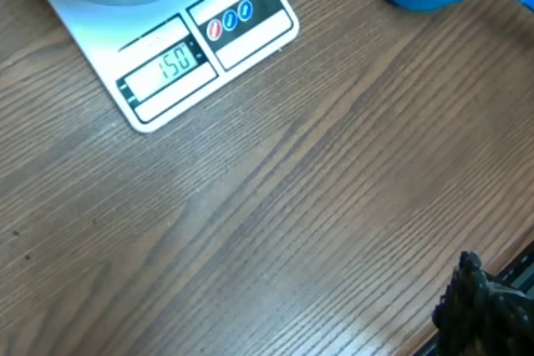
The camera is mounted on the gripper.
Input: For alignment with the display at <161, 70>, what lateral step should the arm take?
A) 47 millimetres right
B) 47 millimetres left
Output: B
Input: What's the range from the camera to the display at <161, 70>?
A) 353 millimetres
B) 736 millimetres
Output: A
